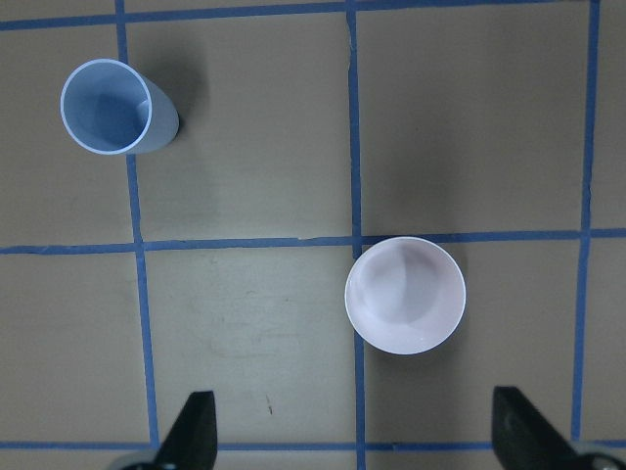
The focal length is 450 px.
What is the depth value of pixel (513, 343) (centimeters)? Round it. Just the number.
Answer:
50
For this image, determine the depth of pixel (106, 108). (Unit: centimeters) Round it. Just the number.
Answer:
44
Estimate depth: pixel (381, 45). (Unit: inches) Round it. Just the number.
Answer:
18
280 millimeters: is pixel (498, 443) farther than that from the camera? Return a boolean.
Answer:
false
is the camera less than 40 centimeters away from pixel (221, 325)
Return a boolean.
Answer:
false
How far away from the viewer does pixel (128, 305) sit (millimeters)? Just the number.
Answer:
512
